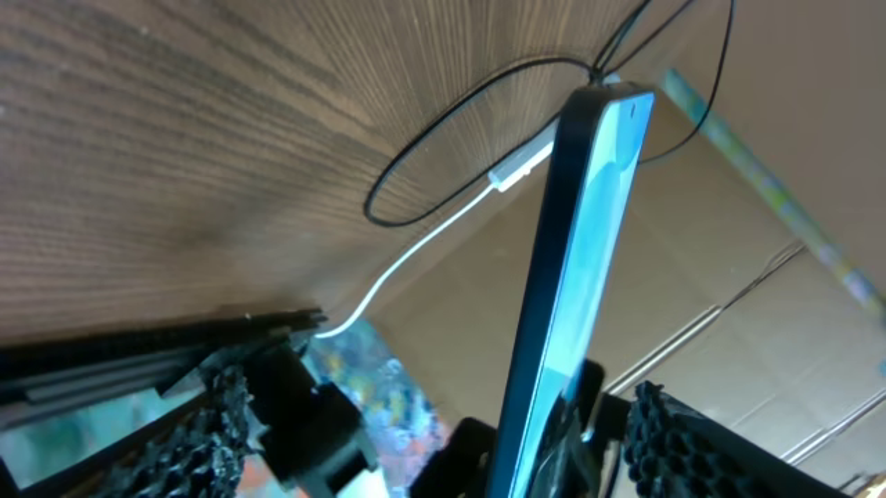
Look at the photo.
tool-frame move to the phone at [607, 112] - 0.03 m to the right, 0.06 m up, 0.02 m forward
